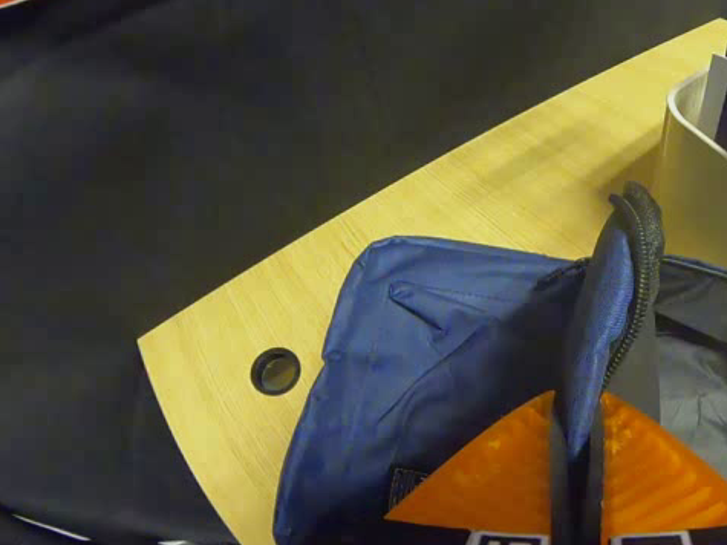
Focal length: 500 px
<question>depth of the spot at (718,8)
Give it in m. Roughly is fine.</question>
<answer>0.61</answer>
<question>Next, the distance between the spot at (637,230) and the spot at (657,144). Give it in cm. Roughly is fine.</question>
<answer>51</answer>
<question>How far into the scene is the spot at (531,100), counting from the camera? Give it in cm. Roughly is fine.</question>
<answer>59</answer>
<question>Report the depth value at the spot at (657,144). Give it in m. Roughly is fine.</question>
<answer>0.52</answer>
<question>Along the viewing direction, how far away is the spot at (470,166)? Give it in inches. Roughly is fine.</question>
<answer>23</answer>
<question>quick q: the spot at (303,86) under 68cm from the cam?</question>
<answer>Yes.</answer>
